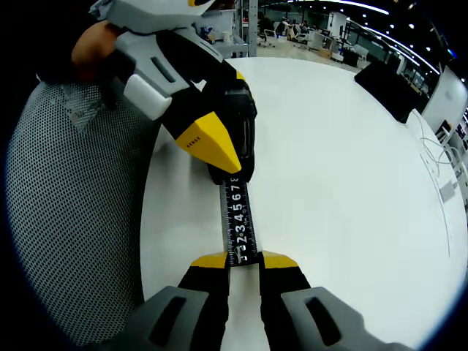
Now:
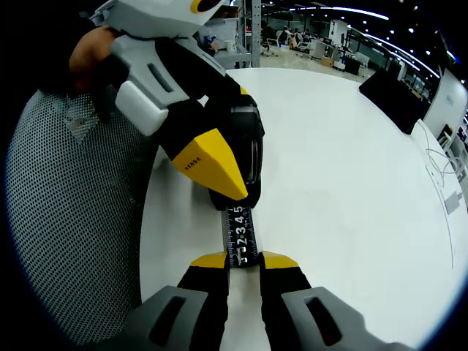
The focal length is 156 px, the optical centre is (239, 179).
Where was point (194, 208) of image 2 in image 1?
[193, 186]
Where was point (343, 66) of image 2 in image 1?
[341, 58]
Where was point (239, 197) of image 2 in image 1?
[234, 170]
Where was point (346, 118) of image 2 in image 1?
[341, 106]
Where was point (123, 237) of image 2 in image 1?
[125, 218]
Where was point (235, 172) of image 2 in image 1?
[233, 145]
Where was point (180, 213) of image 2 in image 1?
[180, 191]
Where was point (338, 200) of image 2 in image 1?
[333, 180]
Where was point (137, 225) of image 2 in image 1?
[138, 207]
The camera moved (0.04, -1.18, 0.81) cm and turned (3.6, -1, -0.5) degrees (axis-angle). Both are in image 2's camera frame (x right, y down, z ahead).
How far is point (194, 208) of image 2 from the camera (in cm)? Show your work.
Match in image 1: (193, 186)
Lens distortion: small
With the camera's turn undone = (193, 186) rotated by (-3.6, 1, 0.5) degrees = (196, 195)
Disparity in y = 195 − 208 = -13 px
Pixels from centre = 195 − 179 = 16 px
Depth = (focal length × move down − pixels from centre × move ahead) / disparity = (156 × (-1.18) − 16 × 0.81) / (-13) = (-184.08 − 12.96) / (-13) = -197.04 / (-13) = 15.2 cm
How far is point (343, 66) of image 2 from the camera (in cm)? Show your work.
Match in image 1: (341, 58)
Lens distortion: too large to triangulate
Depth ≈ 278.9 cm
